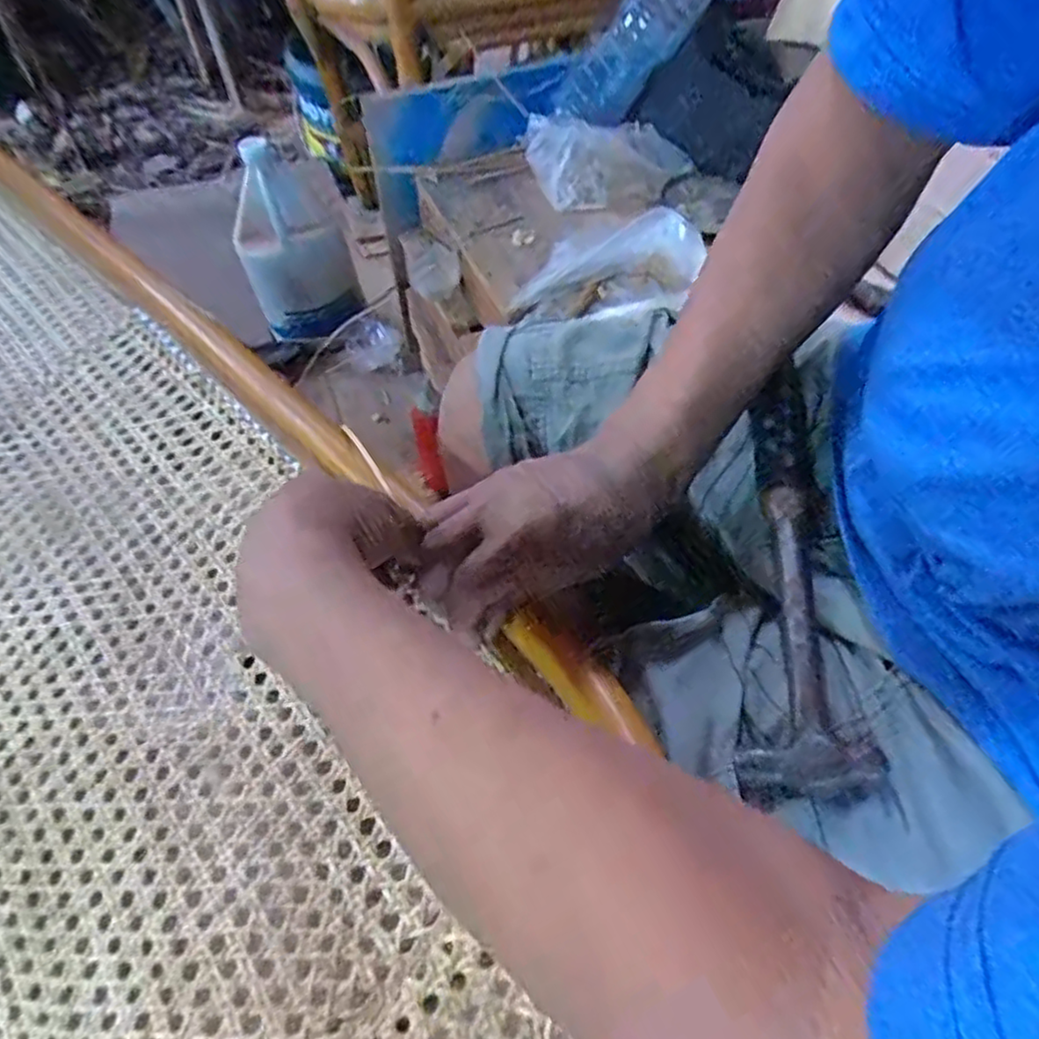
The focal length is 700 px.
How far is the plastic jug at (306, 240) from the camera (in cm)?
100.3
